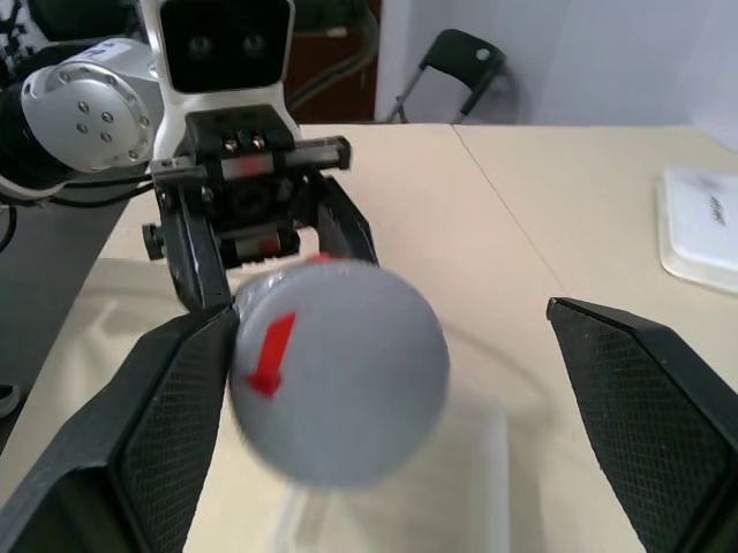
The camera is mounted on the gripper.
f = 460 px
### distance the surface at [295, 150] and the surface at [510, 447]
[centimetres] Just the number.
21.1

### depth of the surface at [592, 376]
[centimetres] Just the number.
8.6

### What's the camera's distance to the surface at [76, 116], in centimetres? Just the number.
23.4

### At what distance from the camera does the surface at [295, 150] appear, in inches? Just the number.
6.8

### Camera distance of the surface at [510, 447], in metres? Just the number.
0.269

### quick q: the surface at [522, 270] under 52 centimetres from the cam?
Yes.

